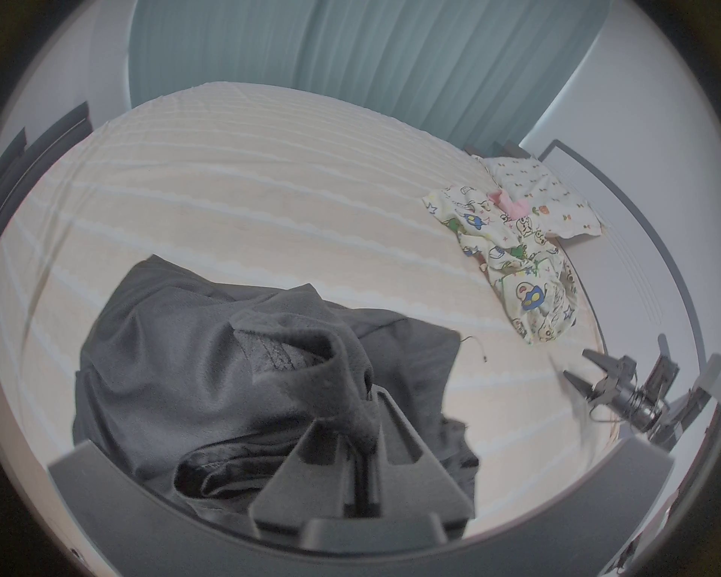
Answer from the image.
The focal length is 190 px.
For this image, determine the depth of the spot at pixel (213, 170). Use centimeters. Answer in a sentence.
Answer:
The spot at pixel (213, 170) appears at a camera distance of 22.3 centimeters.
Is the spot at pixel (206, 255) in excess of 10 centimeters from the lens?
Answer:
yes
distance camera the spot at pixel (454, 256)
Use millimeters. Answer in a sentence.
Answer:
The estimated depth of the spot at pixel (454, 256) from the camera is 293 millimeters.
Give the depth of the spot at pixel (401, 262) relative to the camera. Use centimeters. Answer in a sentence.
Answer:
From the lens, the spot at pixel (401, 262) is about 24.3 centimeters away.
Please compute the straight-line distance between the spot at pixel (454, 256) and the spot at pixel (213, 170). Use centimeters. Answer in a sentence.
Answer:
The real-world distance between the spot at pixel (454, 256) and the spot at pixel (213, 170) is approximately 39.8 centimeters.
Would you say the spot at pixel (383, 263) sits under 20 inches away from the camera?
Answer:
yes
